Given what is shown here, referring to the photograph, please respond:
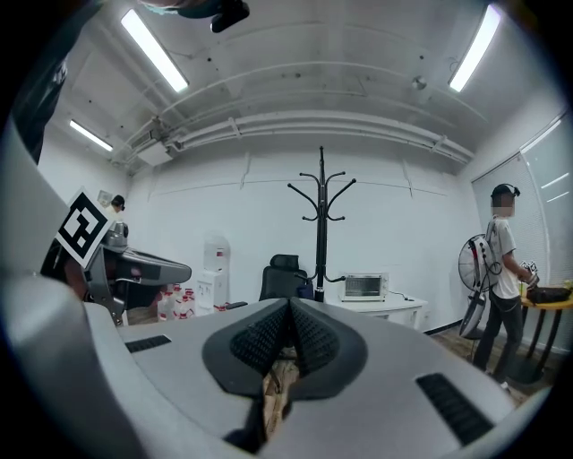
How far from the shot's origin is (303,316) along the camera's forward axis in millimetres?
90

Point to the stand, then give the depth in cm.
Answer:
(321, 224), 72.5 cm

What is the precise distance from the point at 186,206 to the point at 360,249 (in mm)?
2878

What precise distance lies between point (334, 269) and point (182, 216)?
8.659ft

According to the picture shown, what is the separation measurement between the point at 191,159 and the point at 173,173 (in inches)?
22.10

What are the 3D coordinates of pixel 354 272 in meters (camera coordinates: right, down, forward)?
(0.583, 0.368, 1.098)

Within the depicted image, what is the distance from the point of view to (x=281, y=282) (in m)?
1.455

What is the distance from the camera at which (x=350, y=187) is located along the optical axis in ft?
5.780

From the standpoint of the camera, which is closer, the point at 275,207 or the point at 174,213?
the point at 275,207

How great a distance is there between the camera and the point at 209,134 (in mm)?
1790

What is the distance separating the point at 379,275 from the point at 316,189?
4.312 feet

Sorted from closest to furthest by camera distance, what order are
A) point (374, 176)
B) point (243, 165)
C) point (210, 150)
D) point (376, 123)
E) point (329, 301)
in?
point (329, 301) < point (376, 123) < point (374, 176) < point (243, 165) < point (210, 150)

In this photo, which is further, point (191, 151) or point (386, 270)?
point (191, 151)

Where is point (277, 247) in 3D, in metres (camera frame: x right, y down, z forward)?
(-0.147, 0.218, 1.741)

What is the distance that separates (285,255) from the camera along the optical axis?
1587 millimetres

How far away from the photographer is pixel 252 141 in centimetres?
220.5

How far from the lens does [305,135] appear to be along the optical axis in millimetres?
2088

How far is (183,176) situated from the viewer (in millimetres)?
2306
